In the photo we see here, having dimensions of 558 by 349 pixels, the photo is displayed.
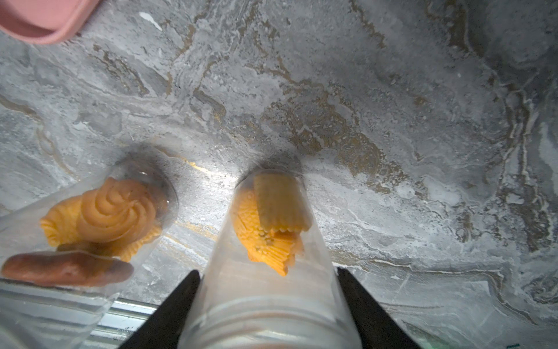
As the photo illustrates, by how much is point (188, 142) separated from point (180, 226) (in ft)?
0.237

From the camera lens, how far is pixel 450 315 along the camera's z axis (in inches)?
8.06

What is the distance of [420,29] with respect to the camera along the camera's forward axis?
0.124m

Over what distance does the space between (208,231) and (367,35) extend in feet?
0.607

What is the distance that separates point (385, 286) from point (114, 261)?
228 millimetres

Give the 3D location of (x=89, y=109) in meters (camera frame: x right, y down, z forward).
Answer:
(-0.132, -0.042, 0.143)

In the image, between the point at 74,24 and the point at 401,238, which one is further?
the point at 401,238

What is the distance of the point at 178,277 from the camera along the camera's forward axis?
0.634ft

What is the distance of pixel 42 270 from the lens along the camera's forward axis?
0.286 ft

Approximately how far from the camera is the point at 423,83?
0.441 feet

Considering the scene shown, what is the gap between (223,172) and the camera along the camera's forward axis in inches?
6.18

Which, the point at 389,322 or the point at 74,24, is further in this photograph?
the point at 74,24

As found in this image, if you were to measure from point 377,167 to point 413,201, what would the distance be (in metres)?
0.045

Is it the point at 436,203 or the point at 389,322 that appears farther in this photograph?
the point at 436,203

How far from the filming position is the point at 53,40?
0.119m

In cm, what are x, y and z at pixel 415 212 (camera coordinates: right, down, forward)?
(12.4, 3.3, 16.6)

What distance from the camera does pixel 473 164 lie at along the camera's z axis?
15.2 centimetres
